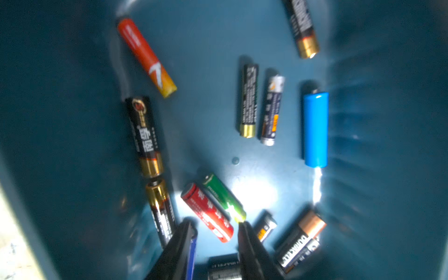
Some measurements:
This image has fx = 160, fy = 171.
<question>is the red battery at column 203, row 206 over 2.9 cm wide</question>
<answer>No.</answer>
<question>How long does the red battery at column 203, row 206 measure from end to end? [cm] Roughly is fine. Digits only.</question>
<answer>5</answer>
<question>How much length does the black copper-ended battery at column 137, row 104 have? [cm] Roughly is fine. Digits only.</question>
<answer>5</answer>
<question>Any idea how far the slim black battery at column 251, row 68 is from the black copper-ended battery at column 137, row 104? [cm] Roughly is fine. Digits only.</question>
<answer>7</answer>
